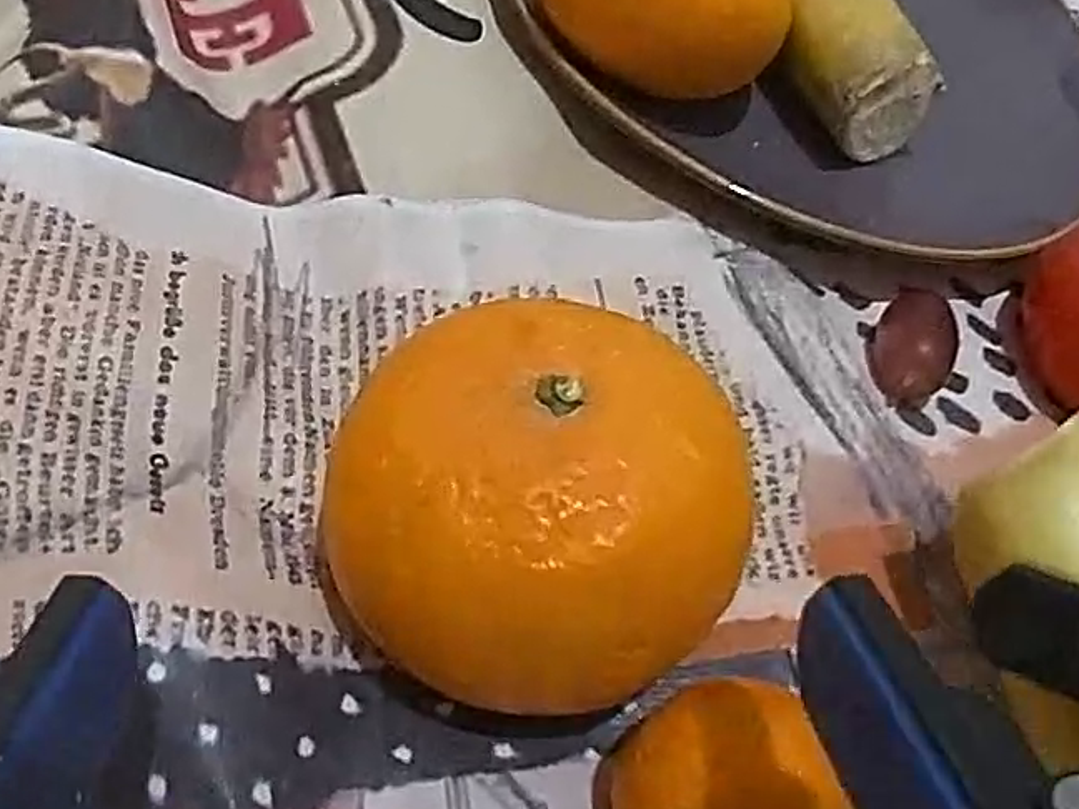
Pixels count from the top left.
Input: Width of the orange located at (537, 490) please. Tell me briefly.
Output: I'd say 6.3 cm.
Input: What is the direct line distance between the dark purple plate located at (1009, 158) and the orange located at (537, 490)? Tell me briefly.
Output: Somewhere around 19.9 cm.
